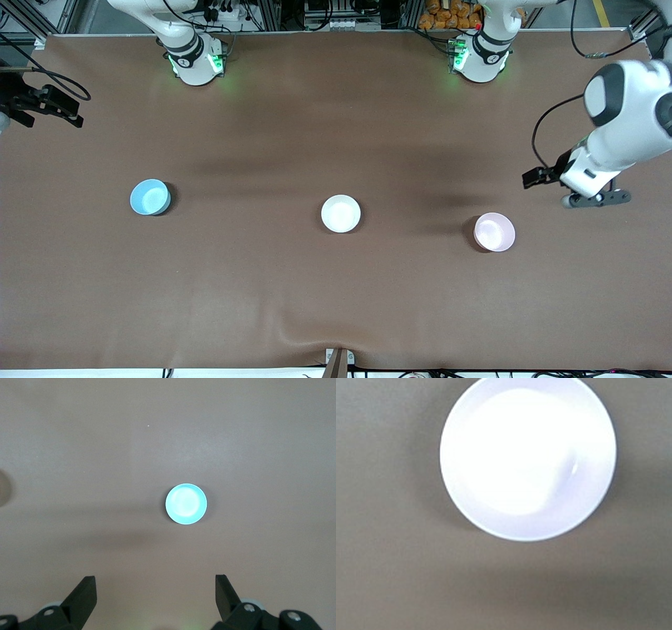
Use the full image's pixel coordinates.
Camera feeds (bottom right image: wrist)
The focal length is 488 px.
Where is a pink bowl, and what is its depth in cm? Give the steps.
Pixel: (528, 470)
Opposite edges: (440, 453), (616, 453)
Span in the image = 616 - 440 = 176 px
Actual span: about 12.4 cm
Distance from the camera = focal length * actual span / span in the image = 488 * 12.4 / 176 = 34.4 cm
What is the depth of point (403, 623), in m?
0.404
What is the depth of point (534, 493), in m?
0.372
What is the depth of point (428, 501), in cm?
38.5
